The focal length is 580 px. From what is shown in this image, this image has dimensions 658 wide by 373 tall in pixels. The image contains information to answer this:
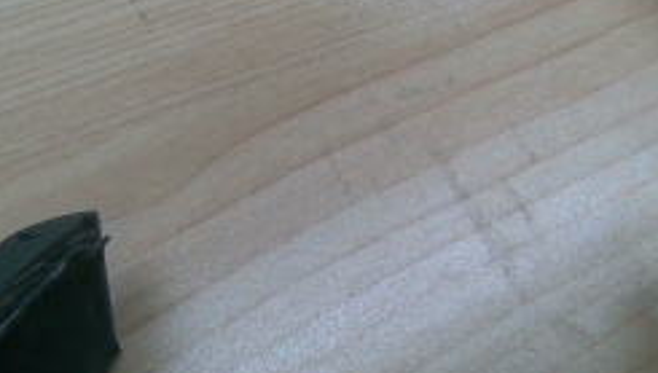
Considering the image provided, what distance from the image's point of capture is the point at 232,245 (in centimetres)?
10.4

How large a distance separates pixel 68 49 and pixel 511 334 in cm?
10.5

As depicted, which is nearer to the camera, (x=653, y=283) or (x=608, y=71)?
(x=653, y=283)

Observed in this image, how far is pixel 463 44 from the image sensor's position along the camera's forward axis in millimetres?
124

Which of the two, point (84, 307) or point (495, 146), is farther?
point (495, 146)

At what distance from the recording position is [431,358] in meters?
0.095

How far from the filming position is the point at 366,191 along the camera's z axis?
0.355ft

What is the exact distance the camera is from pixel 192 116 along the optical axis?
116 mm

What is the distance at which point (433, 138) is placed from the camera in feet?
0.372

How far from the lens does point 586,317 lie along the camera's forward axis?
0.319ft

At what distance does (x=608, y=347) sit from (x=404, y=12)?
79mm

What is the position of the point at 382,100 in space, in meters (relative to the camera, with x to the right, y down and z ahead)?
(0.011, -0.017, 0.118)

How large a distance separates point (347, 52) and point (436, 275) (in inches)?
2.01

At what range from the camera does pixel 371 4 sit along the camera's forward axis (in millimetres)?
129

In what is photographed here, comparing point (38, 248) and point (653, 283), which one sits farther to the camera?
point (653, 283)

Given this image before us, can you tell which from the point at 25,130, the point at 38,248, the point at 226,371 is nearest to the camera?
the point at 38,248

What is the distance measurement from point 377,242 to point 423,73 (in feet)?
0.127

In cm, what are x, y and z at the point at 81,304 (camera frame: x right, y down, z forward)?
(-3.3, 1.6, 7.6)

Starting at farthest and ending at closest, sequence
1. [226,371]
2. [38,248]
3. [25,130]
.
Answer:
[25,130], [226,371], [38,248]

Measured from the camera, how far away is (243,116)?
116mm

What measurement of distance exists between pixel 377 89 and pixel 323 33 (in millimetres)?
18

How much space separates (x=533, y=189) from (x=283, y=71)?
55 mm

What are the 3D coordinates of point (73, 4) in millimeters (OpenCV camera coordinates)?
(-57, -41, 130)
